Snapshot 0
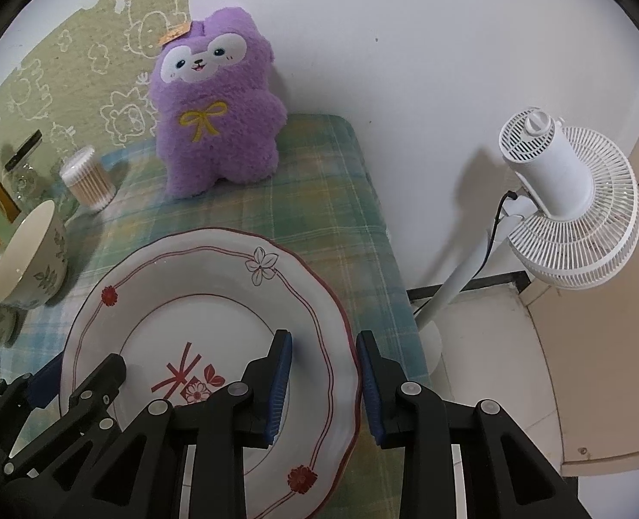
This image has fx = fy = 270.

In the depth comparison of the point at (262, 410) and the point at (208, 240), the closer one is the point at (262, 410).
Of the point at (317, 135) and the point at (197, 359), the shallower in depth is the point at (197, 359).
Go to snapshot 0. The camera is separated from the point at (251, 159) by 22.6 centimetres.
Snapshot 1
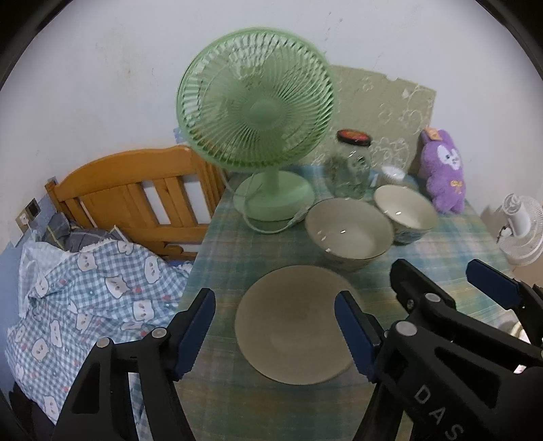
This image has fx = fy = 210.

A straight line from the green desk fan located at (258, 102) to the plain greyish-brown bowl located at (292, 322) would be 24.9 centimetres long.
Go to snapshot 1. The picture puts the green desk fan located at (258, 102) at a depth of 20.1 centimetres.
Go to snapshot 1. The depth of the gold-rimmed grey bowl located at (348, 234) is 31.3 centimetres.
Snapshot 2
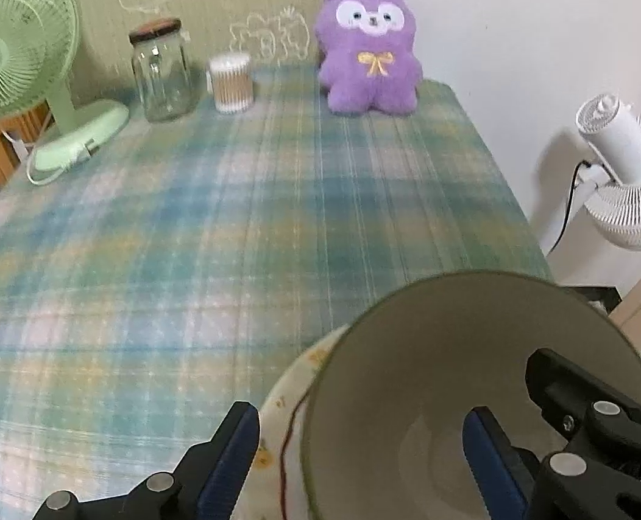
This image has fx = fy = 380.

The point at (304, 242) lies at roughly 31.8 centimetres from the camera.
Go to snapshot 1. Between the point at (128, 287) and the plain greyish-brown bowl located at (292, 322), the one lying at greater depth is the point at (128, 287).
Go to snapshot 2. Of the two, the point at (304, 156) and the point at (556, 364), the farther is the point at (304, 156).
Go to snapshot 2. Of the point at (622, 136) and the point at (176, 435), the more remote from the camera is the point at (622, 136).
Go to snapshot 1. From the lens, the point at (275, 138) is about 24.6 centimetres away.
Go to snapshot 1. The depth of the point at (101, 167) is 48.8 centimetres.
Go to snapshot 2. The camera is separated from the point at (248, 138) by 43.0 centimetres.
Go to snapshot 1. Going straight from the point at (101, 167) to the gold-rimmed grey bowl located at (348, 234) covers 74.7 centimetres.
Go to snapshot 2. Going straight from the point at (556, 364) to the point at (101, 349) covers 29.5 centimetres.
